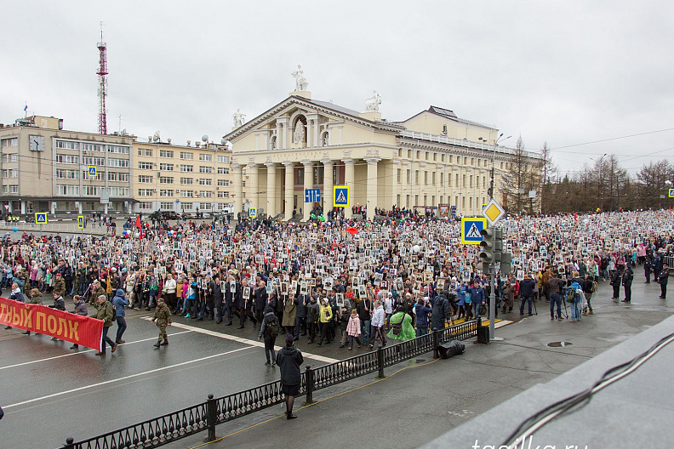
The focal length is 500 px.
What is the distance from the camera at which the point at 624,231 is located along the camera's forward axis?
31988 mm

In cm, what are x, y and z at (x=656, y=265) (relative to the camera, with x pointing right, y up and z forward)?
(1496, -194, 2391)

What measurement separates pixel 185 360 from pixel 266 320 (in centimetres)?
265

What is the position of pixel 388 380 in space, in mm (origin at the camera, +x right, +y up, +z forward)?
(1128, -3435, 11042)

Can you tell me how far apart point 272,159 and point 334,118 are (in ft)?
36.1

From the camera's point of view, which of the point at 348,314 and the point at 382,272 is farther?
the point at 382,272

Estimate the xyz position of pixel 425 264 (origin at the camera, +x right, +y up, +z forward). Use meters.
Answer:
(3.63, -1.62, 20.63)

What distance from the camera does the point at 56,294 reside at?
16.1 metres

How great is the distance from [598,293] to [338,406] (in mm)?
16728

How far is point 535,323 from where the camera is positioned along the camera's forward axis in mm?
16670

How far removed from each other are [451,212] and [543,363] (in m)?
53.5

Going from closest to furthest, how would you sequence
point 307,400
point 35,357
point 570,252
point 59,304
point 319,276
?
1. point 307,400
2. point 35,357
3. point 59,304
4. point 319,276
5. point 570,252

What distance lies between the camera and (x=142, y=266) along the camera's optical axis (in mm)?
21521

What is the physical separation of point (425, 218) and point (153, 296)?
33943 mm

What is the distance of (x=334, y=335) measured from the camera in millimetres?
14967

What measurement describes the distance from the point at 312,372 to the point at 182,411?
2792 millimetres

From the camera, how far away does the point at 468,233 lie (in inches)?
665

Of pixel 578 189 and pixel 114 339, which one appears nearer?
pixel 114 339

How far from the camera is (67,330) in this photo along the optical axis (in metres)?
14.1

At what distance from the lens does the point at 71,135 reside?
75.9 metres

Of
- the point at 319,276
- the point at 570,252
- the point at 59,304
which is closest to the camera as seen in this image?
the point at 59,304

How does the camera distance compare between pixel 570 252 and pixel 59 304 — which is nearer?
pixel 59 304

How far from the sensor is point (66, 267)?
22.5 metres
